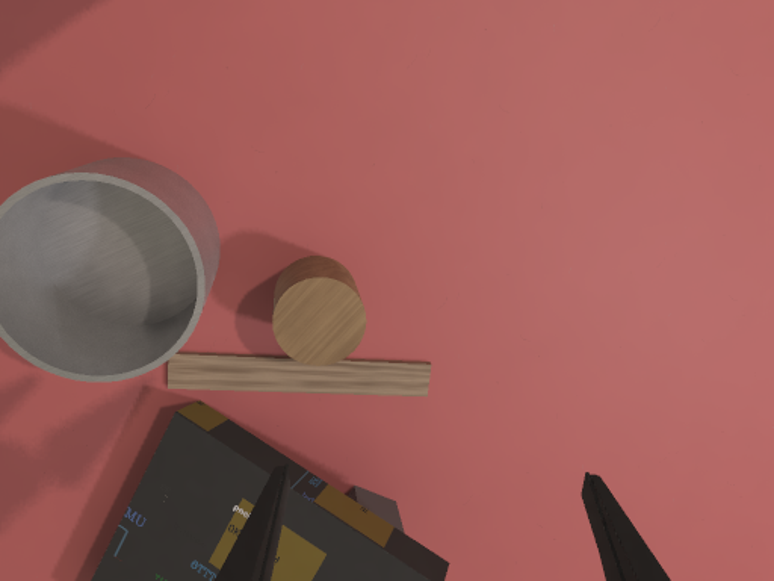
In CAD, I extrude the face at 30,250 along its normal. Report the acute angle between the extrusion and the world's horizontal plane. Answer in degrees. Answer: 0
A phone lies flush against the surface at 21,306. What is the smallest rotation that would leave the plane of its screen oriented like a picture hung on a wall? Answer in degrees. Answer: 0
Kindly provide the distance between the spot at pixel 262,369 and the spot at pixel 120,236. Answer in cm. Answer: 13.3
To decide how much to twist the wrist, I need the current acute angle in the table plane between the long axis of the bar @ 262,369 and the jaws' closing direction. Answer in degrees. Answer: 5
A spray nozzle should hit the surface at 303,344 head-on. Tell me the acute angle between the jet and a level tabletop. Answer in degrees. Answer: 90
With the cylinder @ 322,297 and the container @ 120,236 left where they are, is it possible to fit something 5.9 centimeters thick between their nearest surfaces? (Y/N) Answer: N
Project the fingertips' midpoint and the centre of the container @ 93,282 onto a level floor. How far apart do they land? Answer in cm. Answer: 14.0
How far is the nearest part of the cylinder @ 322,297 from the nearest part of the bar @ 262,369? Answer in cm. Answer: 1.7
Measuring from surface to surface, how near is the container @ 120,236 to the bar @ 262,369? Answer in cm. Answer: 2.0
